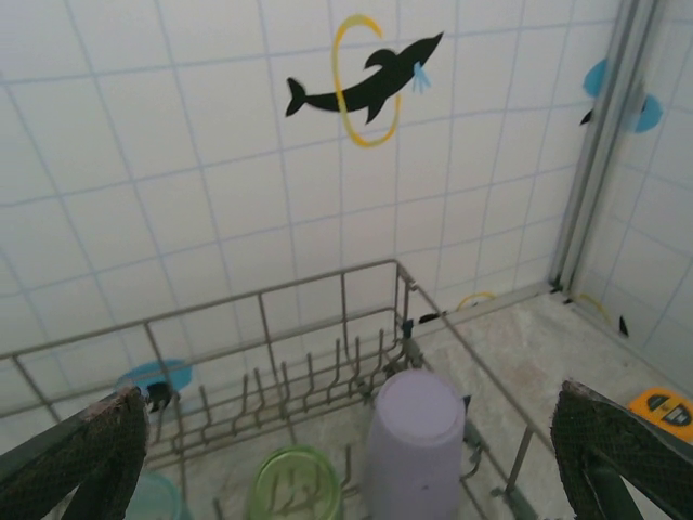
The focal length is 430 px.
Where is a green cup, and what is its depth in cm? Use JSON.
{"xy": [295, 488], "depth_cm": 29.9}
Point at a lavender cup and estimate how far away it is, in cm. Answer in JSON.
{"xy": [417, 444], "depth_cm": 27.4}
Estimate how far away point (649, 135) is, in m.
0.533
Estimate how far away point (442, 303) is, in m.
0.647
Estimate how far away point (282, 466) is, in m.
0.304
